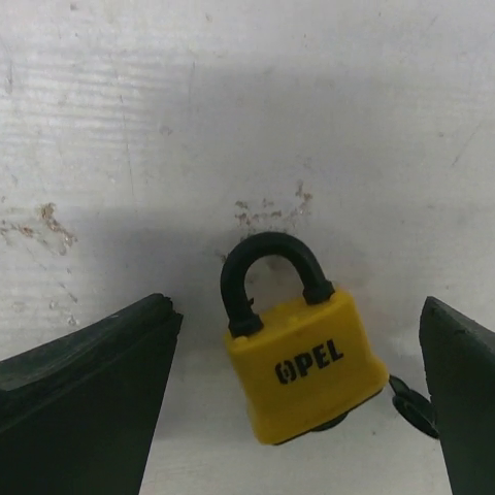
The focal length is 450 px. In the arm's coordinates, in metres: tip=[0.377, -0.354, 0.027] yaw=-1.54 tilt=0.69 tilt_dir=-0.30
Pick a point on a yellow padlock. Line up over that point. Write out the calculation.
Yellow padlock: pixel (309, 370)
Where the gripper would land: (293, 303)
Gap right in the image ~ 0.001 m
Gap up in the image ~ -0.017 m
Image right, in the arm's axes = (cos(yaw), sin(yaw)) = (cos(-1.54), sin(-1.54)) = (0.031, -1.000)
Image up, in the arm's axes = (-sin(yaw), cos(yaw)) = (1.000, 0.031)
Move = gap right * image right + gap up * image up = 0.001 * (0.031, -1.000) + (-0.017) * (1.000, 0.031) = (-0.017, -0.002) m
New position = tip + move = (0.377, -0.354) + (-0.017, -0.002) = (0.360, -0.356) m
Length of the move = sqrt((-0.017)**2 + (-0.002)**2) = 0.017 m
Lined up to begin with (within 0.02 m)? 0.017 < 0.02, so yes
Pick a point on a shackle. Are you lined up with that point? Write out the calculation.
Shackle: pixel (267, 242)
Where the gripper would land: (293, 303)
Gap right in the image ~ -0.008 m
Gap up in the image ~ 0.021 m
Image right, in the arm's axes = (cos(yaw), sin(yaw)) = (cos(-1.54), sin(-1.54)) = (0.031, -1.000)
Image up, in the arm's axes = (-sin(yaw), cos(yaw)) = (1.000, 0.031)
Move = gap right * image right + gap up * image up = -0.008 * (0.031, -1.000) + 0.021 * (1.000, 0.031) = (0.021, 0.009) m
New position = tip + move = (0.377, -0.354) + (0.021, 0.009) = (0.398, -0.345) m
Length of the move = sqrt(0.021**2 + 0.009**2) = 0.023 m
Lined up (within 0.02 m)? 0.023 >= 0.02, so no
